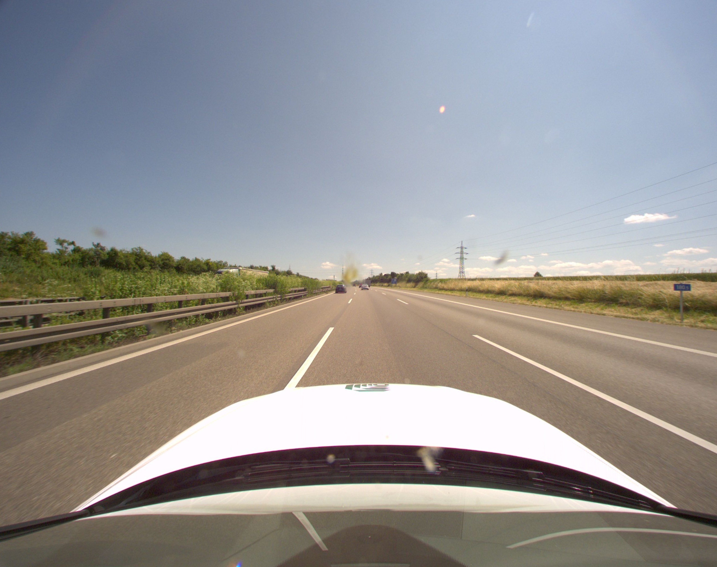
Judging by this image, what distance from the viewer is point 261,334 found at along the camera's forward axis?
26.8 ft

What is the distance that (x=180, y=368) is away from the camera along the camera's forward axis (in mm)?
4864

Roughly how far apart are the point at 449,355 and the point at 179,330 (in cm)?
789

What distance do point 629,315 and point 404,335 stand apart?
10575mm

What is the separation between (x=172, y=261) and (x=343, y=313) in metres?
44.4

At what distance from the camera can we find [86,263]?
3168cm

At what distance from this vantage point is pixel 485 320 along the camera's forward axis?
35.4 feet

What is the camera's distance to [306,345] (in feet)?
21.7

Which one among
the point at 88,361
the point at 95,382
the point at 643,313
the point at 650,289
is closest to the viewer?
the point at 95,382

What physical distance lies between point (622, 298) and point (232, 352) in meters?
19.3

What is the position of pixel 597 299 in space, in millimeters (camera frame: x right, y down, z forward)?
(14240, 1023, 16296)

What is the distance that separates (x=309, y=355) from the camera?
18.5ft

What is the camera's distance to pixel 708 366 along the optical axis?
15.5ft

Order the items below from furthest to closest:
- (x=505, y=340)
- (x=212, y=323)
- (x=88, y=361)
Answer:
(x=212, y=323) > (x=505, y=340) > (x=88, y=361)

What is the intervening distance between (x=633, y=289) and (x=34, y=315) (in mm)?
22798

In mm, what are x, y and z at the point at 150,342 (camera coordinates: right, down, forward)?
(-5444, 1530, 6856)

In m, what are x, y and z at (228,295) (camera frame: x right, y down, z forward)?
(-6.16, 0.62, 12.20)

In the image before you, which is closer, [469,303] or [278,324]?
[278,324]

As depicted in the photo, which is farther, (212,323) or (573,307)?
(573,307)

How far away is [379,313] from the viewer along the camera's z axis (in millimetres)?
13270

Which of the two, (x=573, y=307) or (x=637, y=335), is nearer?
(x=637, y=335)

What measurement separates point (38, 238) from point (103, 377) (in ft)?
124

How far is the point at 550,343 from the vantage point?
6.44m
